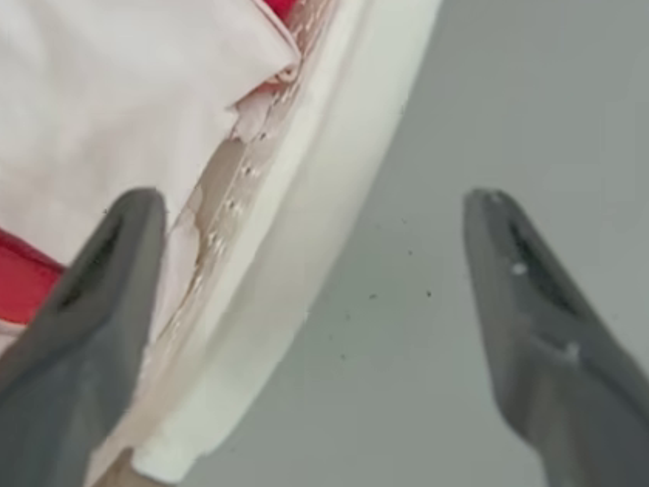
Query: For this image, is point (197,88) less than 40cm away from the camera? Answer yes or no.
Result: yes
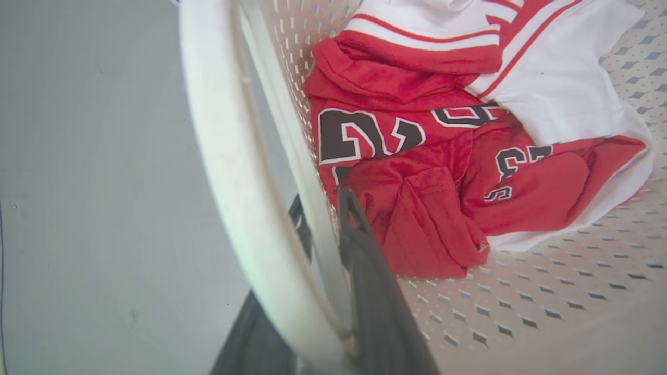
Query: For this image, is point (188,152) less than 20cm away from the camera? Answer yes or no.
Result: no
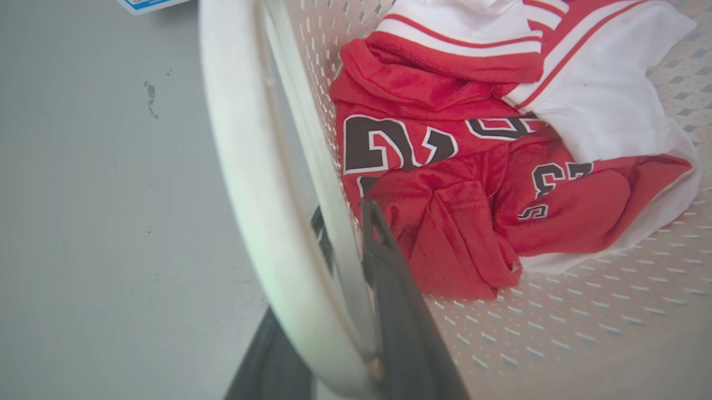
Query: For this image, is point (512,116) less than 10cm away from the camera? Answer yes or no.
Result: no
